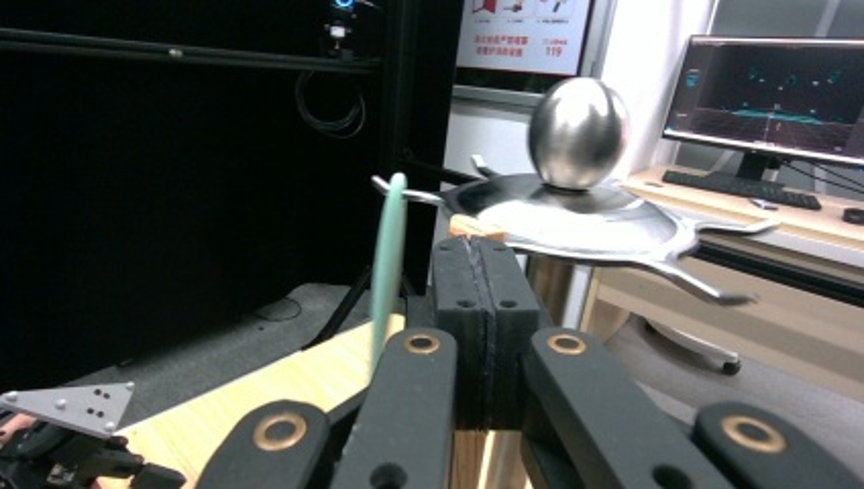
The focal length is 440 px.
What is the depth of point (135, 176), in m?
1.21
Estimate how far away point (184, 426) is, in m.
0.54
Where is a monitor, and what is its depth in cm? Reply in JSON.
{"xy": [769, 94], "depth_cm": 138.8}
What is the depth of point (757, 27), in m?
1.69
